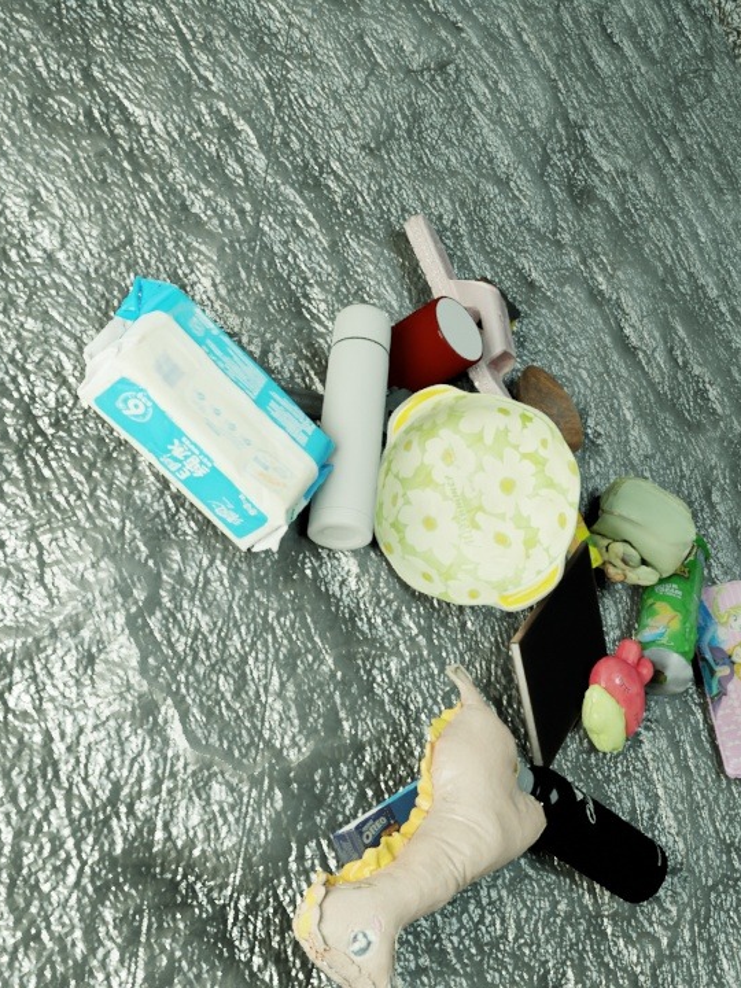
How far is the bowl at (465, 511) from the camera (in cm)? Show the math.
Edge pixels: (476, 392), (476, 606)
Physical size across the line of sight ≈ 19.2 cm
Apparent size = 606 − 392 = 214 px
Focal length ≈ 1260 px
Depth = focal length × physical size / apparent size = 1260 × 19.2 / 214 = 113.0 cm
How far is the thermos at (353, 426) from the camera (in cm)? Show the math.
Edge pixels: (364, 304), (338, 550)
Physical size across the line of sight ≈ 21.1 cm
Apparent size = √((364 − 338)² + (550 − 304)²) = 247 px
Depth = focal length × physical size / apparent size = 1260 × 21.1 / 247 = 107.6 cm
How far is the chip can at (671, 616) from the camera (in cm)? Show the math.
Edge pixels: (698, 536), (681, 693)
Physical size across the line of sight ≈ 17.9 cm
Apparent size = √((698 − 681)² + (693 − 536)²) = 158 px
Depth = focal length × physical size / apparent size = 1260 × 17.9 / 158 = 142.7 cm
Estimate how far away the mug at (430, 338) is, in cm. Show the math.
Edge pixels: (437, 297), (437, 384)
Physical size across the line of sight ≈ 8.5 cm
Apparent size = 384 − 297 = 87 px
Depth = focal length × physical size / apparent size = 1260 × 8.5 / 87 = 123.1 cm
